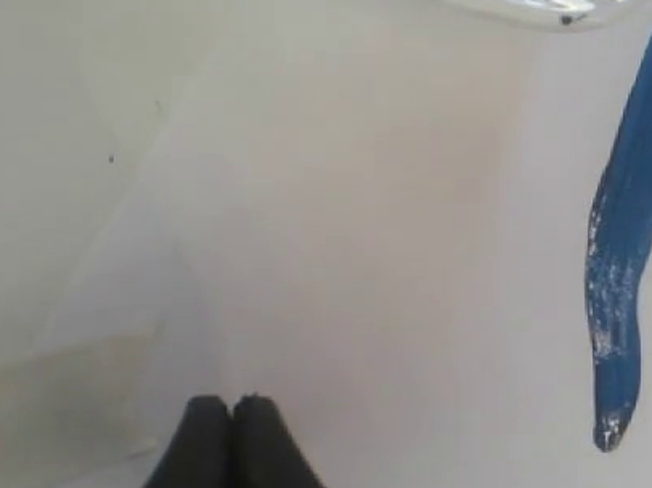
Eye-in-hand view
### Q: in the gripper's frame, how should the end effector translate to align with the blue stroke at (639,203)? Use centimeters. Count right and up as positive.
[+8.8, +2.0]

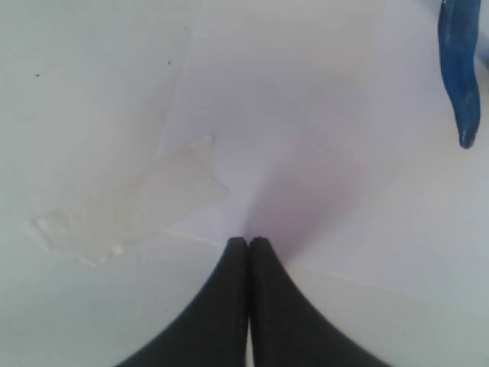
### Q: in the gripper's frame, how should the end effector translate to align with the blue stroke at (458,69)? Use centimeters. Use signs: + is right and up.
[+8.6, +5.5]

